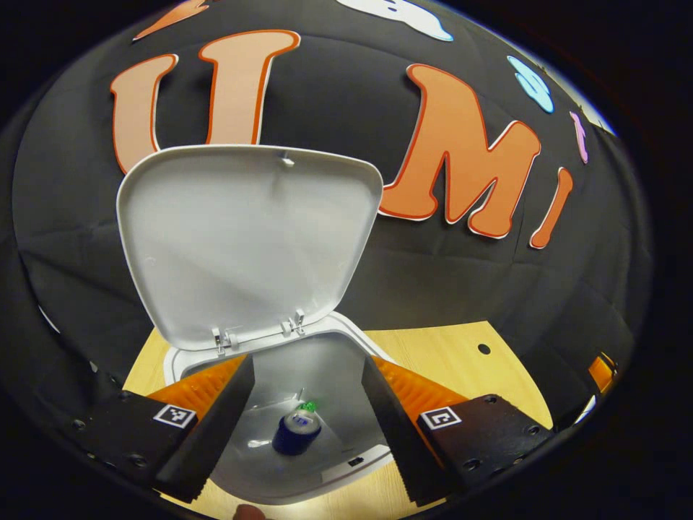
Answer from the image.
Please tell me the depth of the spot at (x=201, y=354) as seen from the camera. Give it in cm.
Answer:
18.5 cm.
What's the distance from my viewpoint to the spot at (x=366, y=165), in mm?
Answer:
181 mm.
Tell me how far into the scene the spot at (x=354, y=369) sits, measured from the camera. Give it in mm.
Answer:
287 mm.
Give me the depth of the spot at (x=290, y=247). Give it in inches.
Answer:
7.6 in.
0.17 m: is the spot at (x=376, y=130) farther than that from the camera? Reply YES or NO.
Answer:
YES.
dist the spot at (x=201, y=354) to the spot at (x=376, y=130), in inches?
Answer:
15.3 in.
